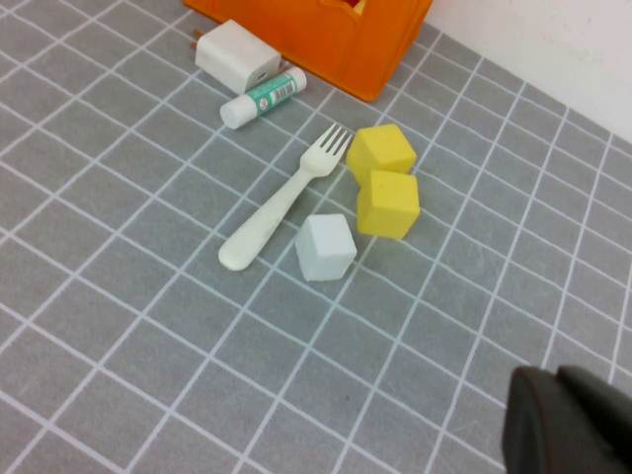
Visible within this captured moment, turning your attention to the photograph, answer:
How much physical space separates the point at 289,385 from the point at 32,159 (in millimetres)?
225

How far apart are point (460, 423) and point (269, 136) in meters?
0.251

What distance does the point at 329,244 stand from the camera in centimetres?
37.8

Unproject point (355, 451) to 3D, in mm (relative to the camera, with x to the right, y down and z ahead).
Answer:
(24, 116, 346)

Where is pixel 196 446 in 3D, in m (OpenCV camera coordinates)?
(-0.064, 0.106, 0.325)

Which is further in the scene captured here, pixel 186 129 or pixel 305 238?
pixel 186 129

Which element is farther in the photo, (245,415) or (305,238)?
(305,238)

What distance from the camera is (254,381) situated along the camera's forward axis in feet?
1.160

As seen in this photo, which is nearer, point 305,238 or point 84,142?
point 305,238

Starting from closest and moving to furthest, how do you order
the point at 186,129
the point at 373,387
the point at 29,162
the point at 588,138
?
1. the point at 373,387
2. the point at 29,162
3. the point at 186,129
4. the point at 588,138

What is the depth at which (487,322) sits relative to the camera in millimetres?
422

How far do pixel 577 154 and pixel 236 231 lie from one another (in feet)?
1.120

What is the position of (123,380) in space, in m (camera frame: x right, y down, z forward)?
(-0.105, 0.072, 0.334)

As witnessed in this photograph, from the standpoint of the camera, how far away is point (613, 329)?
449 millimetres

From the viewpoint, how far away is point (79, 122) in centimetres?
42.4

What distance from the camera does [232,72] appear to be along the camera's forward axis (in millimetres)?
469

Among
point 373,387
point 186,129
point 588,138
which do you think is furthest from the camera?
point 588,138

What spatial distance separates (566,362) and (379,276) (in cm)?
14.3

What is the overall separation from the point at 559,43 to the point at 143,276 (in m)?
0.438

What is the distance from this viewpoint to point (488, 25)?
585mm

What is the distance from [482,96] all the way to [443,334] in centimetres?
26.7

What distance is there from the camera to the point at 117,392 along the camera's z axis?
13.00 inches

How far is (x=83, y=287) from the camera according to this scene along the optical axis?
1.174 feet
